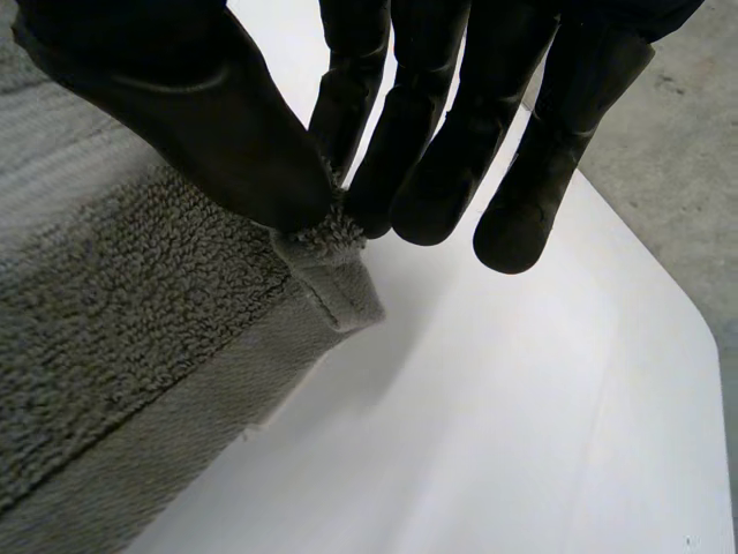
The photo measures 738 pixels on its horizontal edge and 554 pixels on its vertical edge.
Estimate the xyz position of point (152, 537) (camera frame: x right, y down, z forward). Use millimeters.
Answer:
(-51, 64, 109)

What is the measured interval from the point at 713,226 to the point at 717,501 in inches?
10.78

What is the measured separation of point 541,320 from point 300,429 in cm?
16.9

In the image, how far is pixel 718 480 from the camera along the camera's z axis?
311 mm

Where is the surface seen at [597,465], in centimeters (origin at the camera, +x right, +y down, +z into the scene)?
(11.7, 9.7, 22.6)

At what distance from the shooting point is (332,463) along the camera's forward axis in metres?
0.144

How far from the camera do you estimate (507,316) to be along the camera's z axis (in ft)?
0.795

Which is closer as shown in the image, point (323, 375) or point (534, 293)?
point (323, 375)

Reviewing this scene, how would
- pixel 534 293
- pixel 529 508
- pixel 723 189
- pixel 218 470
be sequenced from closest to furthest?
pixel 218 470, pixel 529 508, pixel 534 293, pixel 723 189

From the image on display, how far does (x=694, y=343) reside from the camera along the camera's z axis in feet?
1.368

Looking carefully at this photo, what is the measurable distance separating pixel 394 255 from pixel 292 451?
105mm

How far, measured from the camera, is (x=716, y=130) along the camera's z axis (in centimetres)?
41.5

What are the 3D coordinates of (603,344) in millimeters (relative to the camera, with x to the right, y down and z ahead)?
(155, 46, 293)

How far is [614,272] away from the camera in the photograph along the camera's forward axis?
1.232 feet

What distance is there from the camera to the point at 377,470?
152 mm

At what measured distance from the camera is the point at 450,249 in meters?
0.245

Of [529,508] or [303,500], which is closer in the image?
[303,500]

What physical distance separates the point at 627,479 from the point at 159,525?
232mm

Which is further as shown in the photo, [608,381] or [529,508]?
[608,381]

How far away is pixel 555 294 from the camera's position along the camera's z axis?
0.287 metres

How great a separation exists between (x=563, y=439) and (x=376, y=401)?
0.366ft

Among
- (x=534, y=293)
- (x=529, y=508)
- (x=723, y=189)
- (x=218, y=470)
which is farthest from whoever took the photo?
(x=723, y=189)

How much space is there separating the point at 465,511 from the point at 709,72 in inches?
17.63
